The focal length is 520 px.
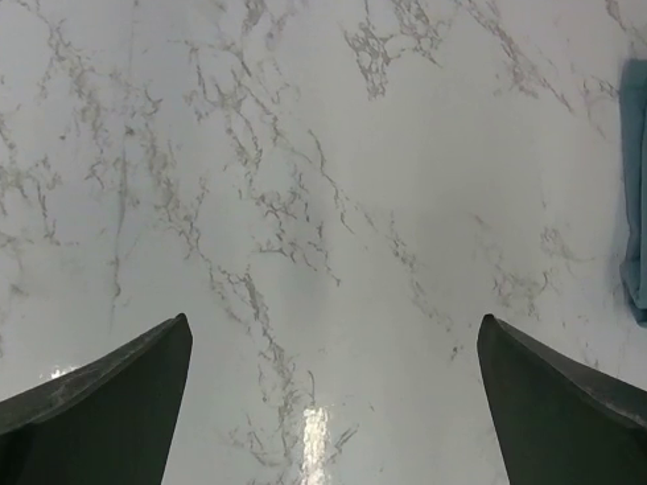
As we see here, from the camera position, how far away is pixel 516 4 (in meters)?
0.365

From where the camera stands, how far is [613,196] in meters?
0.355

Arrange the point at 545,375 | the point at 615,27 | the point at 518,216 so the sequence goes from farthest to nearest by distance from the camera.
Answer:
the point at 615,27 > the point at 518,216 > the point at 545,375

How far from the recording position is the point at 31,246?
0.955ft

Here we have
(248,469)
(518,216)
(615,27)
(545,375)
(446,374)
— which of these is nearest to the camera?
(545,375)

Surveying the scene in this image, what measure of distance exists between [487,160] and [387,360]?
0.486ft

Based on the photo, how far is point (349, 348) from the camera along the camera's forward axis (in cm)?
31.1

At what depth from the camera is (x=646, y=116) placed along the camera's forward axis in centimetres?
35.5

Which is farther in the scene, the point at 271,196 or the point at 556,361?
the point at 271,196

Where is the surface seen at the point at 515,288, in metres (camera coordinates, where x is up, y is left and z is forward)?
(-0.030, -0.126, 0.333)

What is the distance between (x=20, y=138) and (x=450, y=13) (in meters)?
0.284

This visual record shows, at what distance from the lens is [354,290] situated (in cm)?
31.6

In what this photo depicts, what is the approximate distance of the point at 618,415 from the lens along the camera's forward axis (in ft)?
0.251

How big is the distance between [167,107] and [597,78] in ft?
0.979

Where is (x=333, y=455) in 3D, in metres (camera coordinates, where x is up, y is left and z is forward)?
(-0.125, -0.006, 0.300)

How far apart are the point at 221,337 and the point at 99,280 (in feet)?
0.247

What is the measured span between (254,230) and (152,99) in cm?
9.9

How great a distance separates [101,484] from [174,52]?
282mm

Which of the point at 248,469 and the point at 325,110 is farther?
the point at 325,110

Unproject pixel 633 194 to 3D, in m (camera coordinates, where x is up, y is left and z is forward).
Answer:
(0.033, -0.217, 0.354)

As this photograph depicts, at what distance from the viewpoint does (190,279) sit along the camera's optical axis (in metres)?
0.302

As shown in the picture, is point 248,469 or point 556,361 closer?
point 556,361

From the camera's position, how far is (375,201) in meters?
0.327
